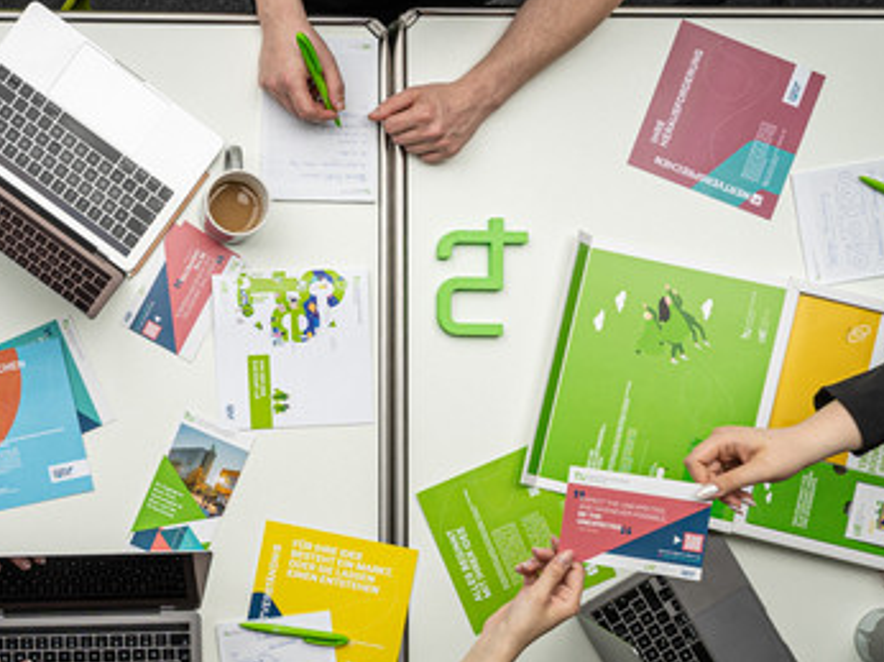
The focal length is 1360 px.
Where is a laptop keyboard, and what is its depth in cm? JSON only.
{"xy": [100, 660], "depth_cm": 167.0}
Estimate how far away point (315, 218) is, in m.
1.685
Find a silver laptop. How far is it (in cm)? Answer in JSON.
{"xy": [62, 159], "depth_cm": 161.5}
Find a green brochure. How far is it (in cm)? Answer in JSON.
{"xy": [734, 374], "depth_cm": 168.3}
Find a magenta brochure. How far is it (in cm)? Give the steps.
Pixel: (726, 118)
Edge pixels: (698, 26), (752, 213)
Size in pixels = √((752 − 698)² + (213 − 26)²) = 195 px
True size ≈ 24.1 cm
Depth = focal length × true size ÷ size in pixels = 1360 × 24.1 ÷ 195 = 168.1 cm
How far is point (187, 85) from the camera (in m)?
1.674
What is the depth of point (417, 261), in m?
1.689
